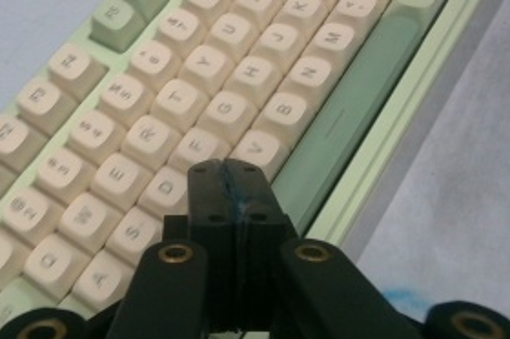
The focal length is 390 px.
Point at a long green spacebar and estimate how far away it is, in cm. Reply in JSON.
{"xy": [312, 170], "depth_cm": 13.3}
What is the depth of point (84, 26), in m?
0.17
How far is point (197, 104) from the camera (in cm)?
14.9
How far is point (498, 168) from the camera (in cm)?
15.1
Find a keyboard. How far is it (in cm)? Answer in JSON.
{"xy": [279, 84], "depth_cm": 15.3}
